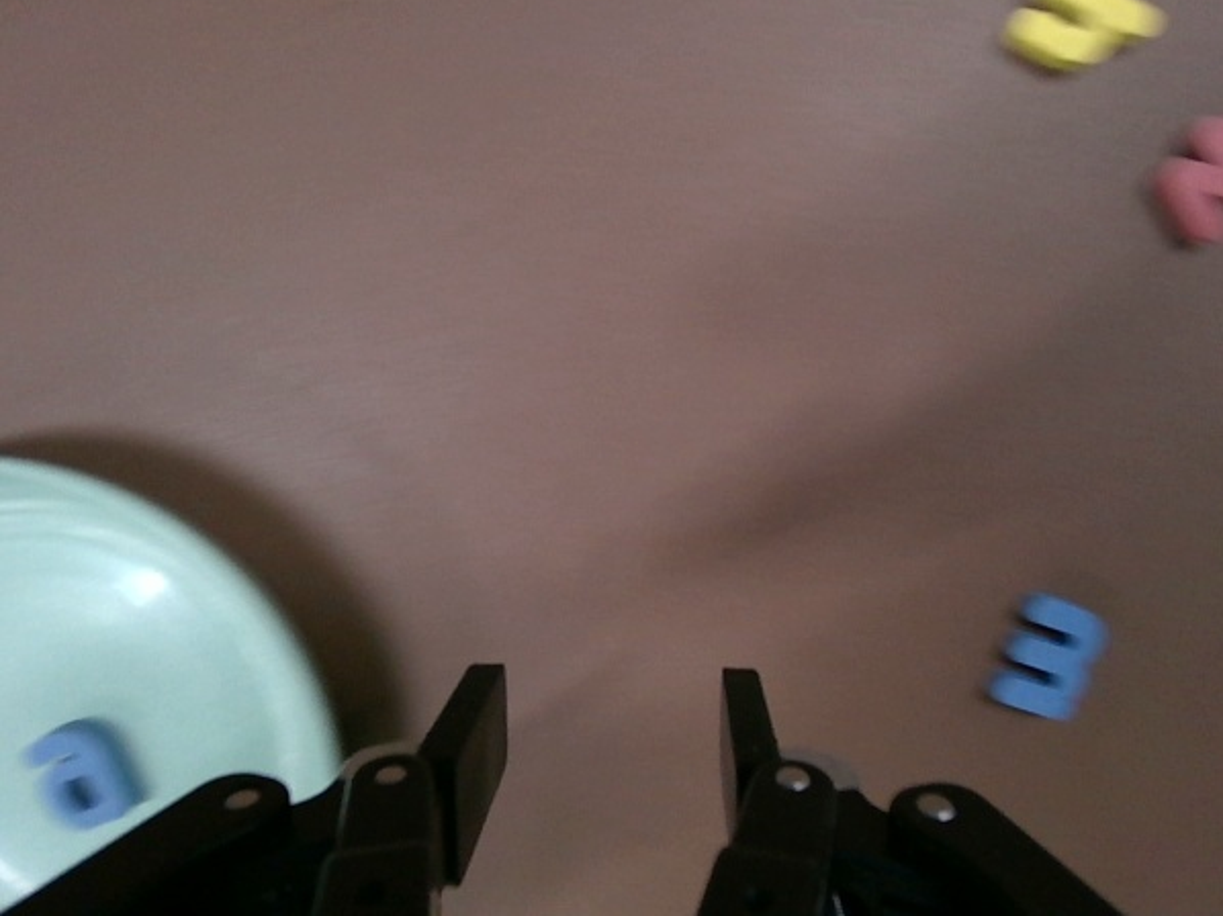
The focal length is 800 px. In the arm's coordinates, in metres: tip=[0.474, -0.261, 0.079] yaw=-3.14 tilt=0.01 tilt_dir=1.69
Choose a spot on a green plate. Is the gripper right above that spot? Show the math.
Green plate: pixel (144, 640)
Spot straight below the gripper: (628, 604)
Offset right in the picture ≈ -0.151 m
Offset up in the picture ≈ -0.008 m
Picture right, in the arm's axes = (cos(yaw), sin(yaw)) = (cos(-3.14), sin(-3.14)) = (-1.000, -0.002)
Picture up, in the arm's axes = (-sin(yaw), cos(yaw)) = (0.002, -1.000)
Move = offset right × picture right + offset up × picture up = -0.151 × (-1.000, -0.002) + (-0.008) × (0.002, -1.000) = (0.151, 0.008) m
Goal = tip + move = (0.474, -0.261) + (0.151, 0.008) = (0.625, -0.253) m
Distance to move = √(0.151² + 0.008²) = 0.151 m
Lined up (within 0.02 m)? 0.151 ≥ 0.02, so no
